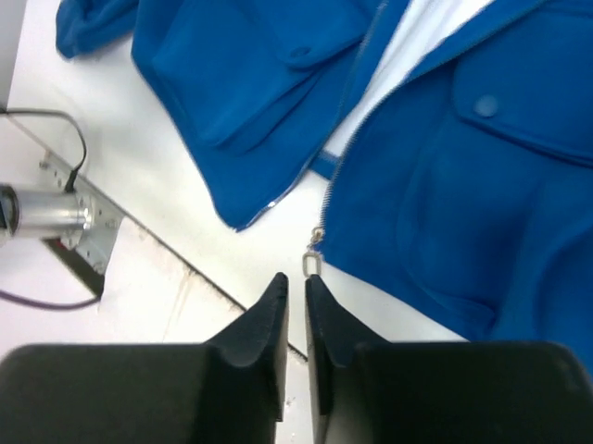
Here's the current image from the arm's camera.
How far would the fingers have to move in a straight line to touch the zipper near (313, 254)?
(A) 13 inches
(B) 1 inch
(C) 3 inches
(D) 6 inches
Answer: D
